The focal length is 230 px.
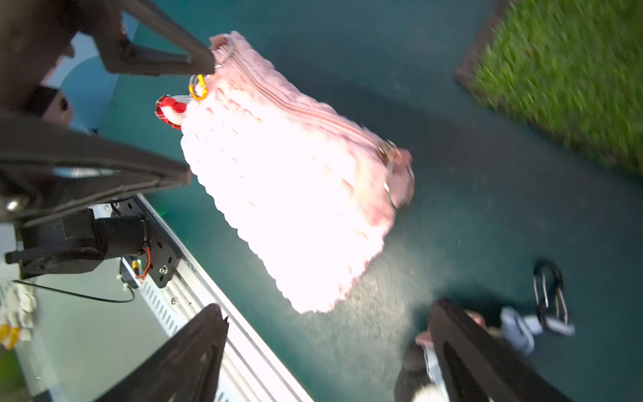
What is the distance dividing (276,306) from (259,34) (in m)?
0.36

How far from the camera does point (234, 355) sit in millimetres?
322

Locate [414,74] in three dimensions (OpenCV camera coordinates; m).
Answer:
(0.100, -0.118, 0.243)

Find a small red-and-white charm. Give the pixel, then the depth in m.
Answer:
(172, 110), 0.292 m

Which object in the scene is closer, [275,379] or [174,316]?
[275,379]

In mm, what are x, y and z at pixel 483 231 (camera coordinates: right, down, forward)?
(153, 35, 213)

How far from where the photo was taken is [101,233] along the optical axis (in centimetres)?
35.0

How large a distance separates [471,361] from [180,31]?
21.9 centimetres

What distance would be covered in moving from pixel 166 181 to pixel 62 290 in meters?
0.69

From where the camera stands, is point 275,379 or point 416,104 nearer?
point 416,104

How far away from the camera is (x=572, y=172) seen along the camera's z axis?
190 millimetres

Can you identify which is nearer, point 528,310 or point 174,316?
point 528,310

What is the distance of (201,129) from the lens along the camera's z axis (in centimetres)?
25.3

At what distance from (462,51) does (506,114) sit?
0.240ft

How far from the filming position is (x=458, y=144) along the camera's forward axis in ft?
0.73

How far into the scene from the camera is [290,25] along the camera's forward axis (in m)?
0.31

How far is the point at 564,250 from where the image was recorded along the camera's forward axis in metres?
0.19

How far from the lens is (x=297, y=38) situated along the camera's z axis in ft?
1.00
